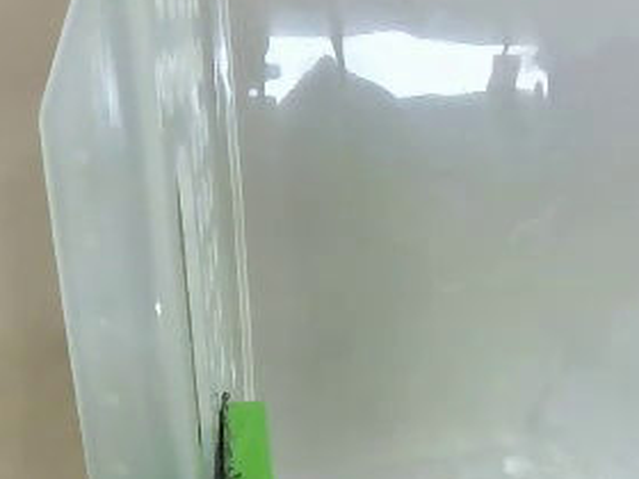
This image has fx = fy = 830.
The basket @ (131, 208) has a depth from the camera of 88 mm.
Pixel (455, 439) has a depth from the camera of 191 mm.
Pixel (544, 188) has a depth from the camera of 174 mm.
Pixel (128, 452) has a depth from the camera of 93 mm.
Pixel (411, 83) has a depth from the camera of 164 mm.
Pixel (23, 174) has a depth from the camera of 173 mm.
